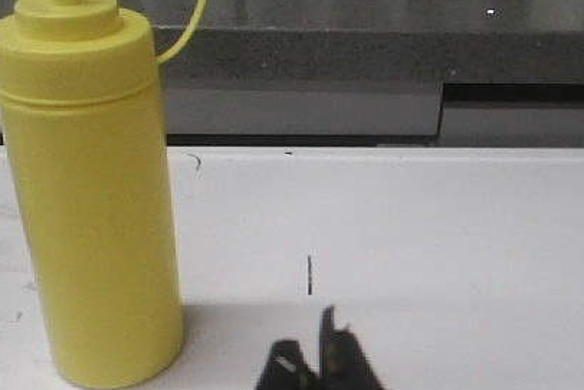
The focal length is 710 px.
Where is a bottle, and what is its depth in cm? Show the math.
Pixel: (75, 81)
Edges: (11, 165), (164, 141)
Apparent size = √((164 − 11)² + (165 − 141)²) = 155 px
Real size ≈ 5.6 cm
Depth = focal length × real size ÷ apparent size = 710 × 5.6 ÷ 155 = 25.7 cm
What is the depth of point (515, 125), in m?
0.549
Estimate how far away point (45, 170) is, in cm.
25.2
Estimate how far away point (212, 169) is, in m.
0.513
